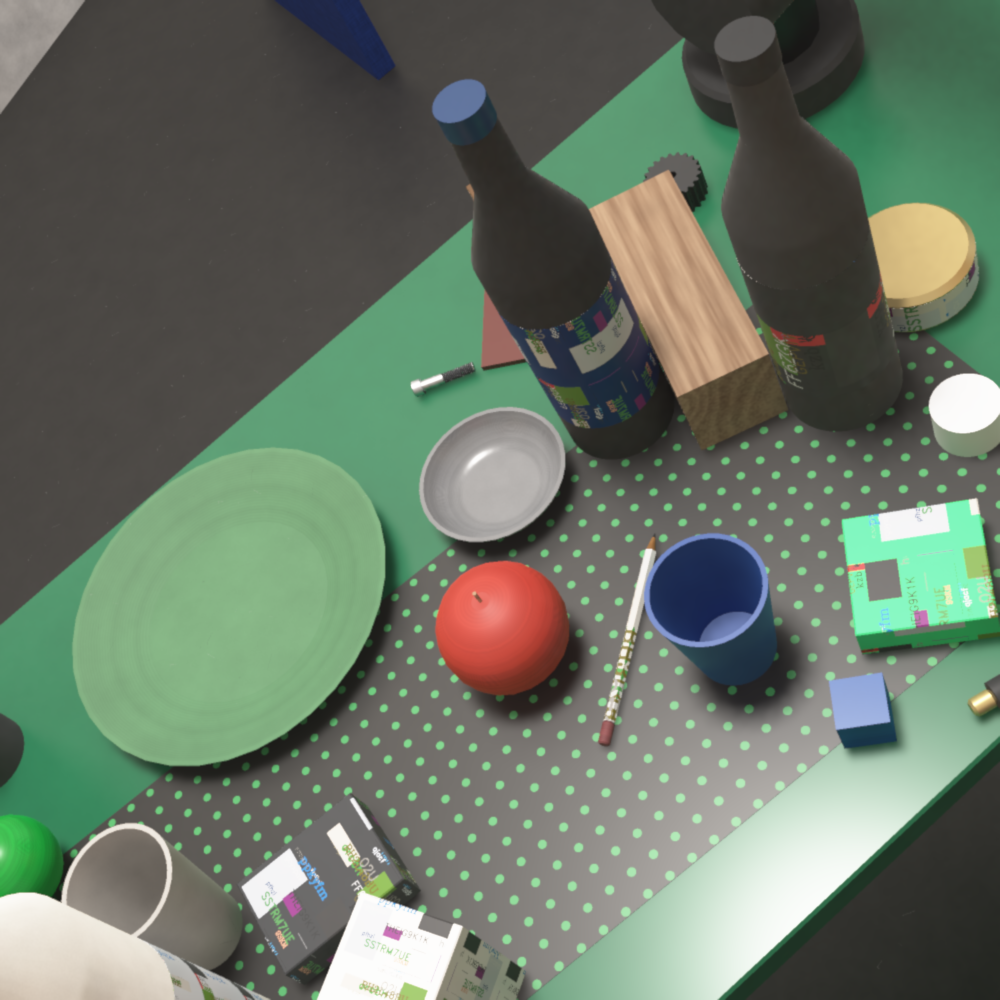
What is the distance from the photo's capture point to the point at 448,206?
2467 mm

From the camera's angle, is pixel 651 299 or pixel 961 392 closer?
pixel 961 392

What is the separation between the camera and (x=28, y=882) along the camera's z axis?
92.6cm

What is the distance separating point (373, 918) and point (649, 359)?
1.274 ft

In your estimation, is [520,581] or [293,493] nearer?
[520,581]

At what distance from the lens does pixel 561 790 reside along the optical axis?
2.884ft

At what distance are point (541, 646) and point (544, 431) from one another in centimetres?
18.3

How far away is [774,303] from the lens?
83.5 cm

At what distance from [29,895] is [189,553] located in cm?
41.1

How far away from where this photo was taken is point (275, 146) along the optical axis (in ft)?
8.881

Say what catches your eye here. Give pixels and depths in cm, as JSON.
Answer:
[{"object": "box", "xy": [323, 886], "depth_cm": 87.3}, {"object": "pencil", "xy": [627, 646], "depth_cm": 90.4}]

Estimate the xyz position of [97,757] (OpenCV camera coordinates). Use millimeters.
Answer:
(-279, 179, 1014)

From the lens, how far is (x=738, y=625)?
0.888 meters

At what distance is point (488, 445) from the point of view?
3.350 feet

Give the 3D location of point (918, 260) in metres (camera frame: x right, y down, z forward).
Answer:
(0.268, -0.153, 0.937)

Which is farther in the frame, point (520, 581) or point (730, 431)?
point (730, 431)

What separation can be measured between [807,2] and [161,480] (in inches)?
62.25

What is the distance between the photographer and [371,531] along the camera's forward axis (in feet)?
3.288
